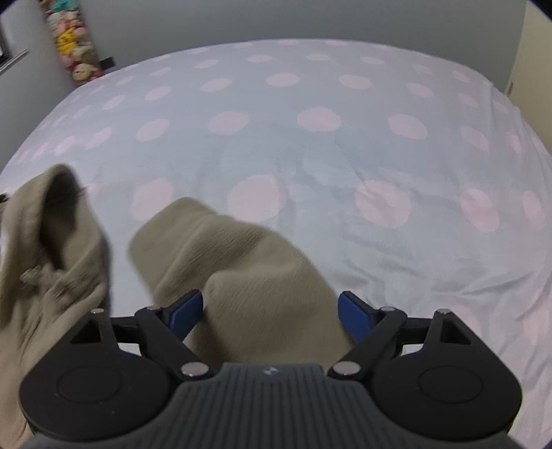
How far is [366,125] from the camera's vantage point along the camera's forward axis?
13.96 inches

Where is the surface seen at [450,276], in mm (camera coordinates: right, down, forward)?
(179, 44, 220)

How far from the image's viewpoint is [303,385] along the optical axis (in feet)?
0.178

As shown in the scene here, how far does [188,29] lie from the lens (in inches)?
45.66

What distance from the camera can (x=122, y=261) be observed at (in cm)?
26.6

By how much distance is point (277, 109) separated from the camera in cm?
39.5

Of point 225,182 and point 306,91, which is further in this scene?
point 306,91

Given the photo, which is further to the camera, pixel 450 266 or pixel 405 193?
pixel 405 193

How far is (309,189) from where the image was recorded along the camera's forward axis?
0.293 m

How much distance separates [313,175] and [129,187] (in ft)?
0.838

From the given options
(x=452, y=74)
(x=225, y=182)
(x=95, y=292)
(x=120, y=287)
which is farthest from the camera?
(x=452, y=74)

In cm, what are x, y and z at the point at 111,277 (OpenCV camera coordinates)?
(-18.6, 5.1, 25.3)

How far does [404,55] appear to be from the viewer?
0.555m

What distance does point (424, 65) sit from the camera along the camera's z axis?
1.682 feet

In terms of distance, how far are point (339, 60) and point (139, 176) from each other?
518 mm

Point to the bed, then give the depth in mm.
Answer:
(311, 138), 344 mm

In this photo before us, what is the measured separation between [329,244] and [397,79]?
0.449 m

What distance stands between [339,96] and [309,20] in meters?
1.178
